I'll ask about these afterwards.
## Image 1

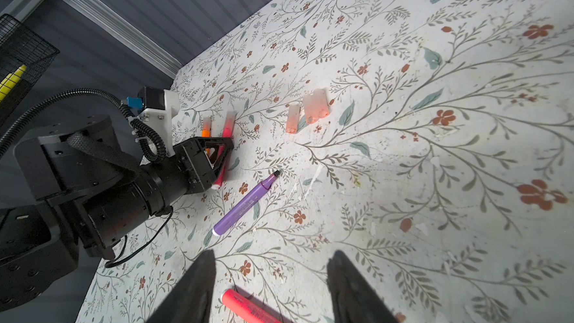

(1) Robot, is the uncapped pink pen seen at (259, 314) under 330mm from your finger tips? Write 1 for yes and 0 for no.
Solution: 1
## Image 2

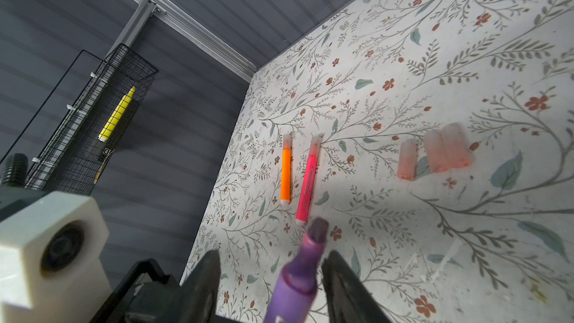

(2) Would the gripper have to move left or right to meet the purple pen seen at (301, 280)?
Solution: Right for the purple pen seen at (301, 280).
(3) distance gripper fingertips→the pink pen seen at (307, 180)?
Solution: I'd put it at 246mm.
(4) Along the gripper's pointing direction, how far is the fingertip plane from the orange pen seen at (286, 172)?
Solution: The orange pen seen at (286, 172): 258mm.
